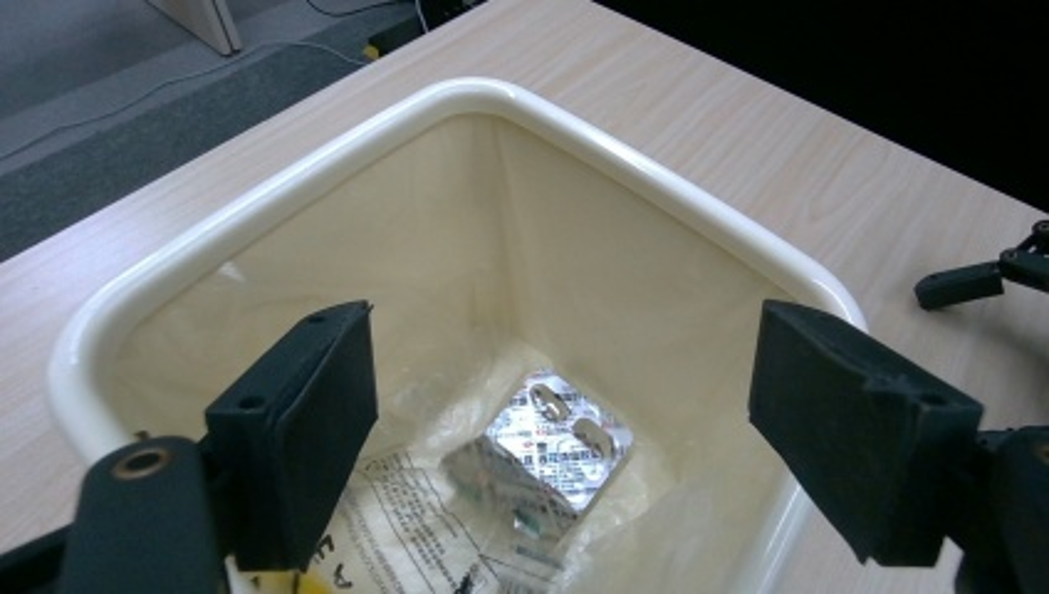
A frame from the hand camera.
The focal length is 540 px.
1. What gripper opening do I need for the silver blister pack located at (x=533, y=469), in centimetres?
Around 6.7 centimetres
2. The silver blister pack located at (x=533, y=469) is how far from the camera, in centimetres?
Around 24.6 centimetres
